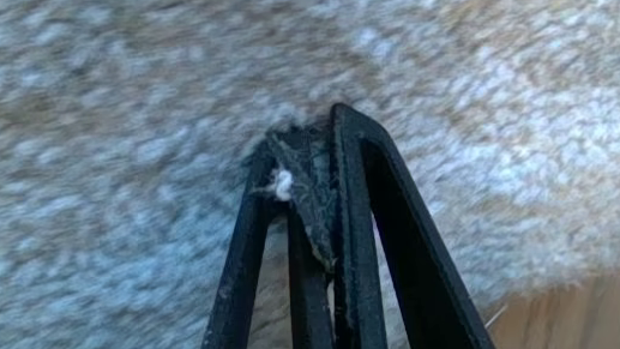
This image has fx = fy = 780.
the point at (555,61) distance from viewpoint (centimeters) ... 14.3
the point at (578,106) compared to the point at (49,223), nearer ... point at (49,223)
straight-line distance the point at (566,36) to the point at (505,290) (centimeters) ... 6.1
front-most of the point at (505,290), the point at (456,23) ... point at (456,23)
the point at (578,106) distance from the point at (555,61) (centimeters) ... 1.5
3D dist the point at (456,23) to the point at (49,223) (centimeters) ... 7.1
